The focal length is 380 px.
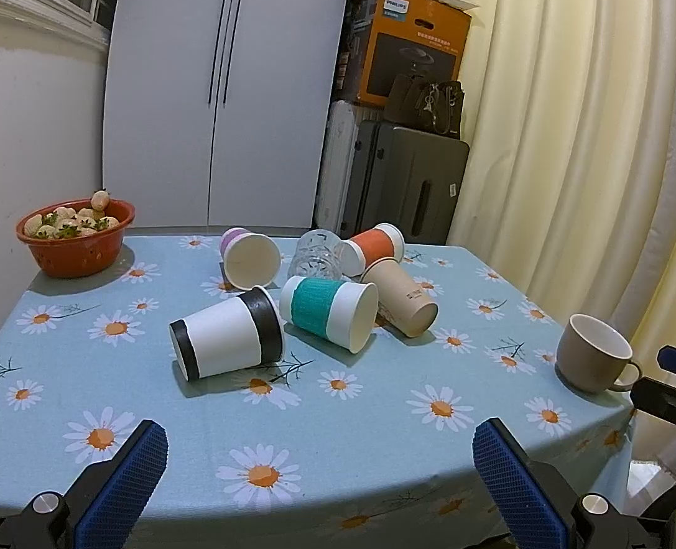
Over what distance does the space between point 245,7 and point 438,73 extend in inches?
33.95

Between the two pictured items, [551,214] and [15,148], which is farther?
[551,214]

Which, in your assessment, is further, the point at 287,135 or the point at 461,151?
the point at 287,135

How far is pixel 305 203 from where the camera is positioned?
6.036 ft

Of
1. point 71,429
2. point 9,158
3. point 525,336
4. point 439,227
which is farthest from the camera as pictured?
point 439,227

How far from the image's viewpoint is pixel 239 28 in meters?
1.369

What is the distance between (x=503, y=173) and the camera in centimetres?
129.1

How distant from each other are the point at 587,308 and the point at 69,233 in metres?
1.205

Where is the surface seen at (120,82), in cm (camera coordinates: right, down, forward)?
(-90.3, -85.0, 129.9)

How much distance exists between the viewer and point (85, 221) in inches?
17.48

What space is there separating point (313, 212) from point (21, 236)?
1.564m

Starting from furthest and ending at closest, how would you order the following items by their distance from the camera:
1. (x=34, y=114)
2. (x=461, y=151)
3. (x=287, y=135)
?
1. (x=287, y=135)
2. (x=461, y=151)
3. (x=34, y=114)

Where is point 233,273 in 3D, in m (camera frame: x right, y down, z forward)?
(-0.131, -0.002, 0.473)

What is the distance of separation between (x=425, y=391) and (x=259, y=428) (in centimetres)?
17.1

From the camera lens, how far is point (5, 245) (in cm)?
68.3

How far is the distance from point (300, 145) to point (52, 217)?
140.6cm

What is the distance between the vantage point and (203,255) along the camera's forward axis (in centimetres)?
56.6

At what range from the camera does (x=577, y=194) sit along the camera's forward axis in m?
0.984

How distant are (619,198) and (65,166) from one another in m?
1.739

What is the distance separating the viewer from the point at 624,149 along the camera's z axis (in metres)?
0.798

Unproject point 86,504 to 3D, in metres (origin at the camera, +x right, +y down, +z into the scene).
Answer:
(-0.055, 0.049, 0.059)

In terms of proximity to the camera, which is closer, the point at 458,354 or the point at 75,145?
the point at 458,354

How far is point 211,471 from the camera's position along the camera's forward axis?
9.38 inches
